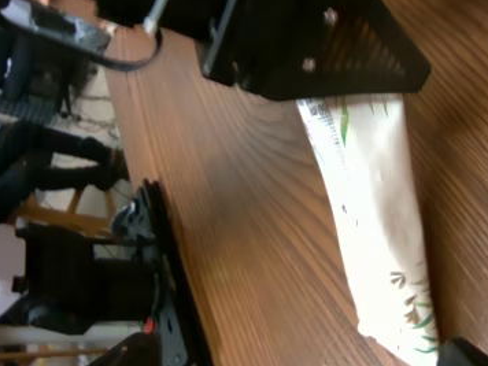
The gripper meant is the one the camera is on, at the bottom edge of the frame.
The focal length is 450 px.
To be in line with the white packet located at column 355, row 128, the fingertips should slide 2.8 centimeters to the right.
